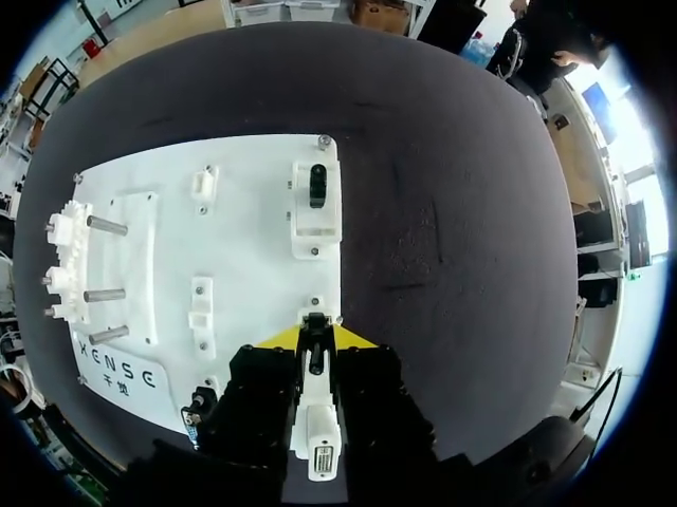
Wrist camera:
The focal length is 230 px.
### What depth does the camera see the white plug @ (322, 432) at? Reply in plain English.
Around 3.2 inches.

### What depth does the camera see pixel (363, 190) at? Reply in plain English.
Around 6.3 inches.

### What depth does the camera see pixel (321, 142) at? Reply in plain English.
Around 5.7 inches.

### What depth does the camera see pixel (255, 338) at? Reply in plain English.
Around 5.3 inches.

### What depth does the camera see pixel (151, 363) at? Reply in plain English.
Around 4.7 inches.

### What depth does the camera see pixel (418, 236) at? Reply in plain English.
Around 6.4 inches.

